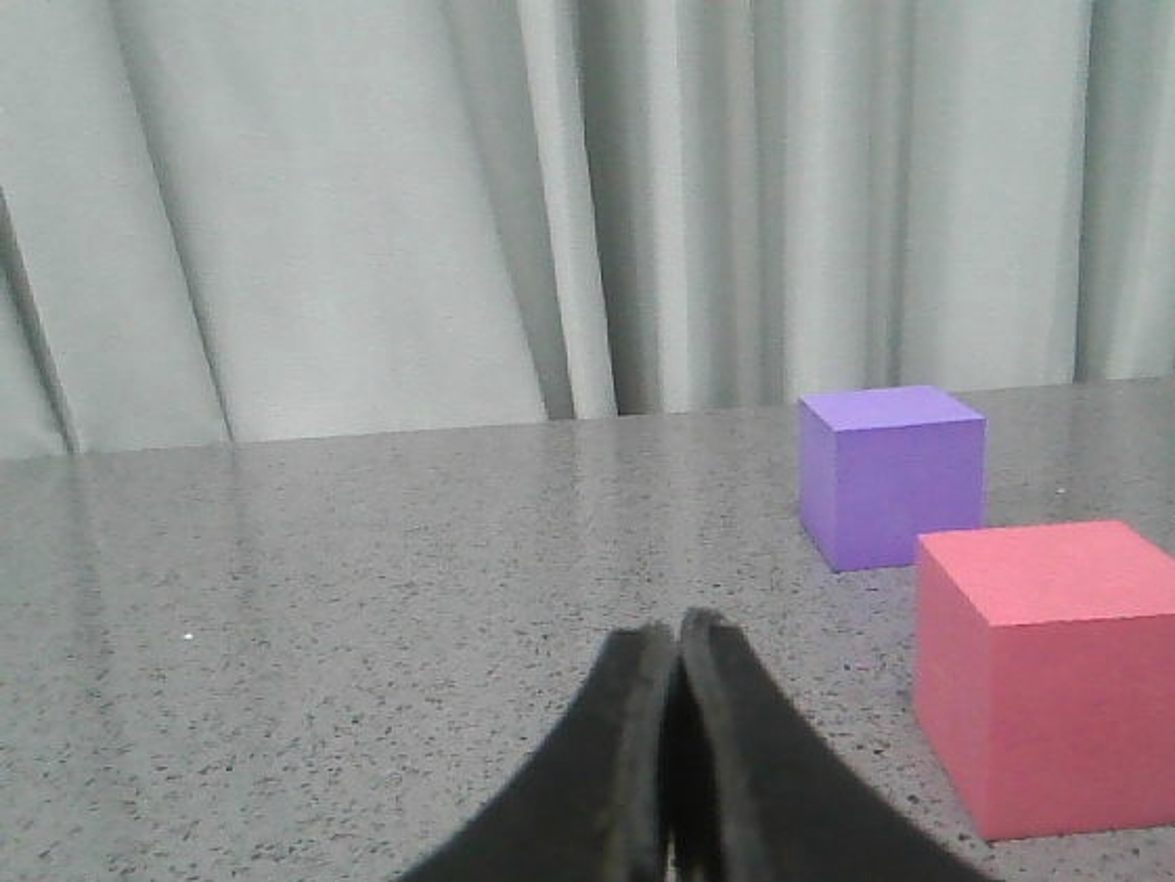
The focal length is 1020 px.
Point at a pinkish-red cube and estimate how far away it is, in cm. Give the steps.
Pixel: (1073, 692)
Opposite edges: (1067, 523), (1088, 831)
Apparent span = √((1088 − 1067)² + (831 − 523)²) = 309 px
Real span ≈ 8.1 cm
Distance from the camera = focal length × real span ÷ apparent span = 1020 × 8.1 ÷ 309 = 26.7 cm
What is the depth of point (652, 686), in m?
0.10
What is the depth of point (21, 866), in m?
0.27
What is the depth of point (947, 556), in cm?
27.7
